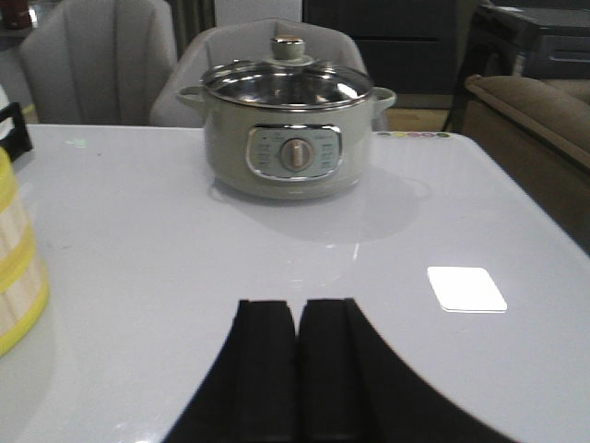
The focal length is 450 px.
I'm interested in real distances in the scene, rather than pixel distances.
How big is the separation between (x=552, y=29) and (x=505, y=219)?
1.31 metres

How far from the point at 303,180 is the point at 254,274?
14.9cm

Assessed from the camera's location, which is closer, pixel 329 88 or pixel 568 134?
pixel 329 88

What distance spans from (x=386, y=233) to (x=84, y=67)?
4.160ft

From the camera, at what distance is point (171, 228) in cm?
56.3

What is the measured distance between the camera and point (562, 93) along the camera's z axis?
1.36m

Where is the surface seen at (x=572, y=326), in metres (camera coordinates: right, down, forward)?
(0.271, 0.111, 0.442)

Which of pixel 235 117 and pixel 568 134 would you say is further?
pixel 568 134

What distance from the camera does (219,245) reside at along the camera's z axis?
53.2 centimetres

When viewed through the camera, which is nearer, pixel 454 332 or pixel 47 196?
pixel 454 332

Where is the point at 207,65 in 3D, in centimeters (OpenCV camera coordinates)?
(-18.0, -30.9, 97.4)

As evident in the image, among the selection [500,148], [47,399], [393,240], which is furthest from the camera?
[500,148]

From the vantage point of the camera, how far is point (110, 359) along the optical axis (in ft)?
1.26

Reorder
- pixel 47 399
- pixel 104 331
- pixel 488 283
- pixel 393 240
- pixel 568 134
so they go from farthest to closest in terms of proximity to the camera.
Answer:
pixel 568 134, pixel 393 240, pixel 488 283, pixel 104 331, pixel 47 399

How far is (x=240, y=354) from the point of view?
0.09 metres

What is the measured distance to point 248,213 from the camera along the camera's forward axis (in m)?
0.60

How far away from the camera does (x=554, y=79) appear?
162.7 centimetres

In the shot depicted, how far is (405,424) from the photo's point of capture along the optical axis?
0.07 m

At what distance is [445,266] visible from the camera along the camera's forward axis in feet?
1.69

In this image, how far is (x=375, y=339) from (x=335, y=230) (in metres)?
0.47

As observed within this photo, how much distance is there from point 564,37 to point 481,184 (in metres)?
1.24

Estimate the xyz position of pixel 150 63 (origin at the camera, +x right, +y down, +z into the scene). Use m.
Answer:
(-0.424, -0.443, 1.370)

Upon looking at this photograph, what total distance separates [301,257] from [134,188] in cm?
28.2
